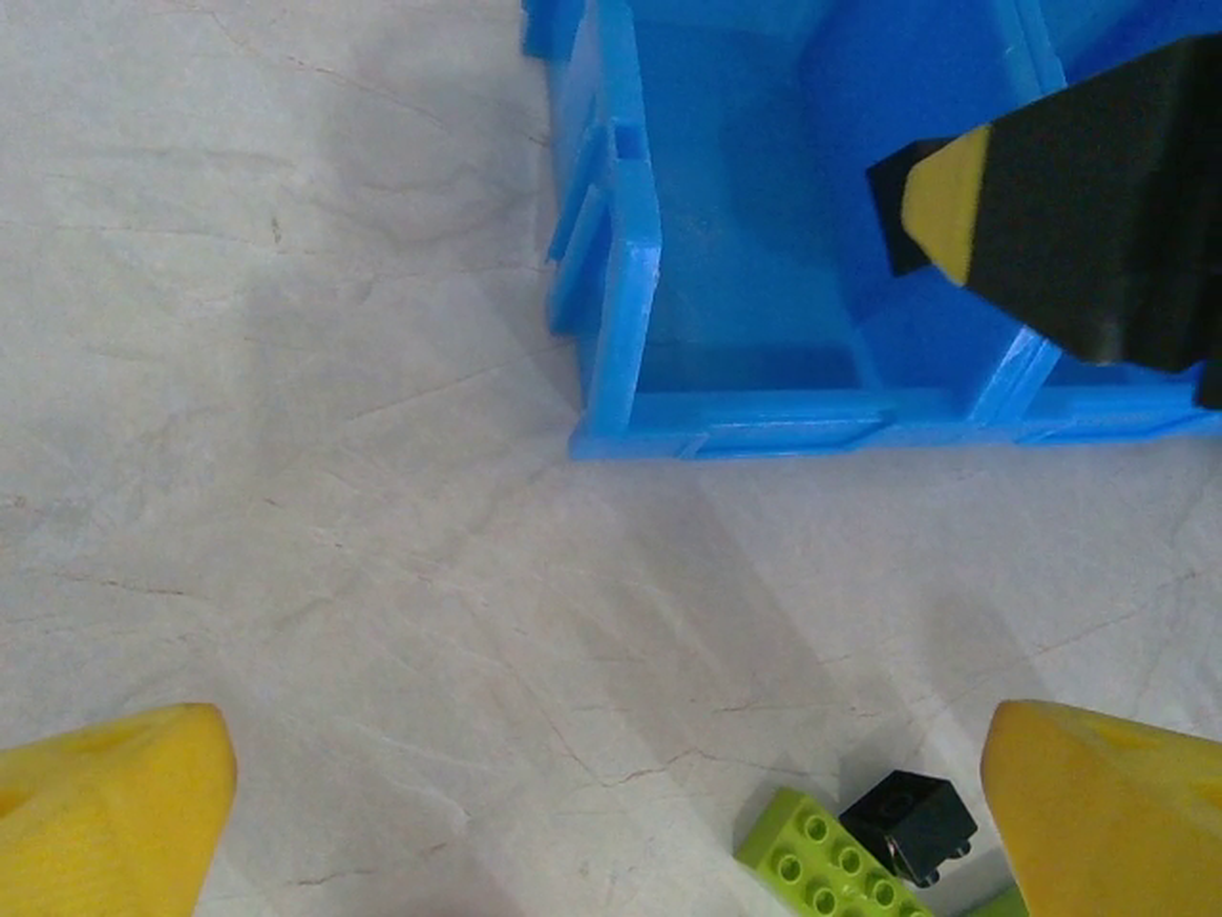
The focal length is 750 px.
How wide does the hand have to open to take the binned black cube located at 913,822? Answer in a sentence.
I'd estimate 0.04 m.
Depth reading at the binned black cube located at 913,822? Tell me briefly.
About 0.25 m.
